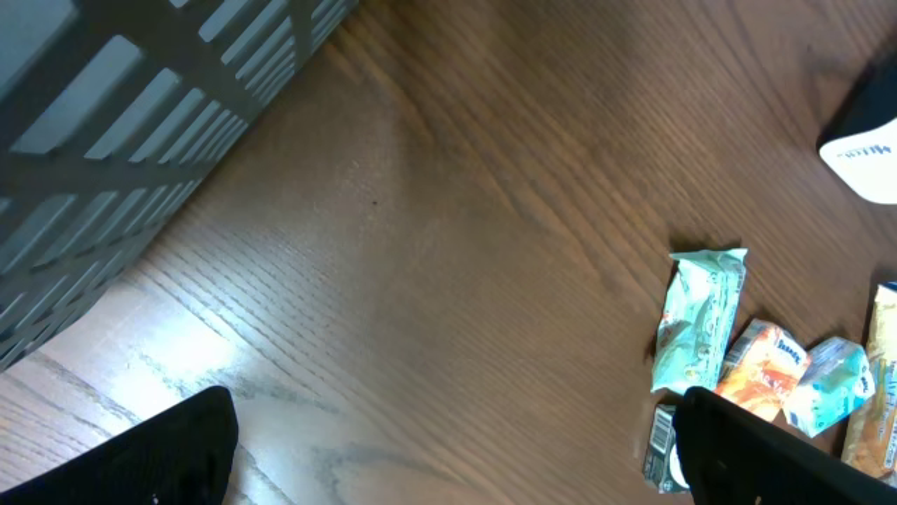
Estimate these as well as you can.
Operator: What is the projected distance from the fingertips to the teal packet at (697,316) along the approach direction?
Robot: 20.9cm.
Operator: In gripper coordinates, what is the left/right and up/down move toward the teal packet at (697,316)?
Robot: 18.1cm to the right, 11.6cm down.
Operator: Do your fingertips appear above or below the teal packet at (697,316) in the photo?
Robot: Below.
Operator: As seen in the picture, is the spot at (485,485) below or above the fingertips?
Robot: Below.
